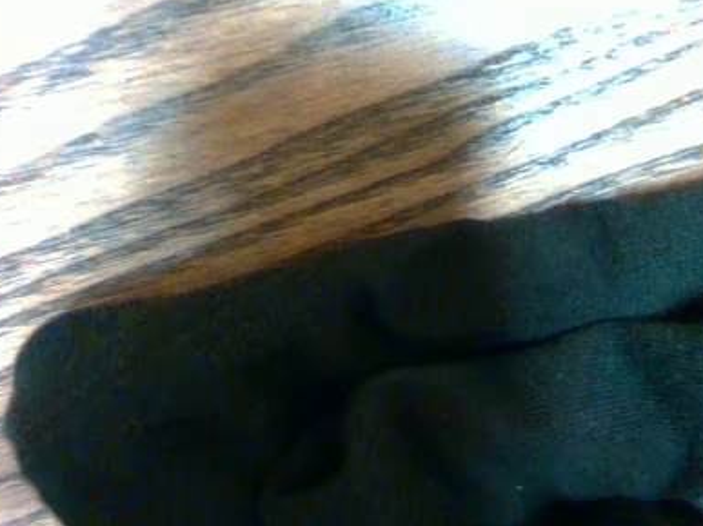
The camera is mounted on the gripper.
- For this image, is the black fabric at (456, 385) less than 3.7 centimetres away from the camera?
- Nope.
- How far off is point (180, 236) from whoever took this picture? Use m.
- That's 0.089 metres.
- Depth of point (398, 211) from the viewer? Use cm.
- It's 8.7 centimetres away.
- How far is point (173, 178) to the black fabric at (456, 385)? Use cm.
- Estimated: 4.9 centimetres.
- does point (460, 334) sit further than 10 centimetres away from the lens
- Nope.
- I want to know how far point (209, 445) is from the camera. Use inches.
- Its depth is about 3.4 inches.
